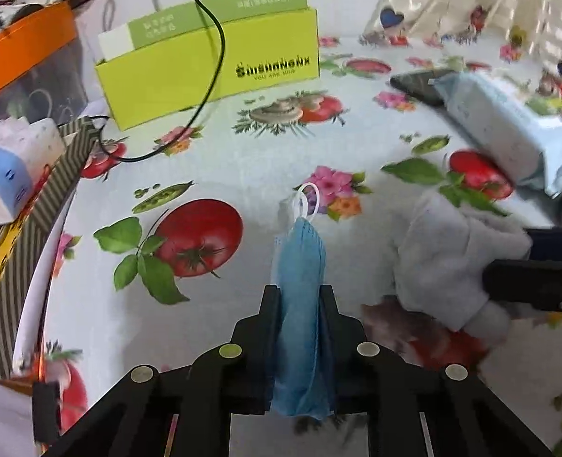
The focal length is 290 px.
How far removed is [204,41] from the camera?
0.866ft

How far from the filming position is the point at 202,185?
229 mm

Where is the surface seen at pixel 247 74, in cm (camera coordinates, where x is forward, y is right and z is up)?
(31.3, -4.2, 18.5)

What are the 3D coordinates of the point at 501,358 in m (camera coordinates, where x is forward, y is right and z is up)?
(0.119, 0.126, -0.077)

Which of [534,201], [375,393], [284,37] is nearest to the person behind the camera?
[375,393]

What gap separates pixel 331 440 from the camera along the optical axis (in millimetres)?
112

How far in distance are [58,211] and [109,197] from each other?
72mm

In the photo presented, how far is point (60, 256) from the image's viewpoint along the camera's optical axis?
0.195 metres

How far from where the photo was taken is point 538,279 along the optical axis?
7.3 cm

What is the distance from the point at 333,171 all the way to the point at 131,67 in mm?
253

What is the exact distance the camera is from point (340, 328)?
0.293 feet

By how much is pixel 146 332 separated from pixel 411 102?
33.9 centimetres

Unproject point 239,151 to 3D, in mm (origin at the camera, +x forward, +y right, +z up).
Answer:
(252, -38, 69)

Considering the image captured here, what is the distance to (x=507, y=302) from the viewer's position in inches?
3.72

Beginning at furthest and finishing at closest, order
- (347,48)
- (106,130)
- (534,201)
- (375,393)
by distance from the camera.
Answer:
(347,48), (106,130), (534,201), (375,393)

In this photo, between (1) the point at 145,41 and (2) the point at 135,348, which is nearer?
(2) the point at 135,348

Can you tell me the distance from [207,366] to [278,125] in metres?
0.243

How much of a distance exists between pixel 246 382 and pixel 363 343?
0.118 feet

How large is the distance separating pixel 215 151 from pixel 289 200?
0.096m

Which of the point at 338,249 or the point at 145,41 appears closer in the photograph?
the point at 338,249

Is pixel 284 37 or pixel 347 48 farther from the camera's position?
pixel 347 48

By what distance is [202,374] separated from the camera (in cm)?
6.9

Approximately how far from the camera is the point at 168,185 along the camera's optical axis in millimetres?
234
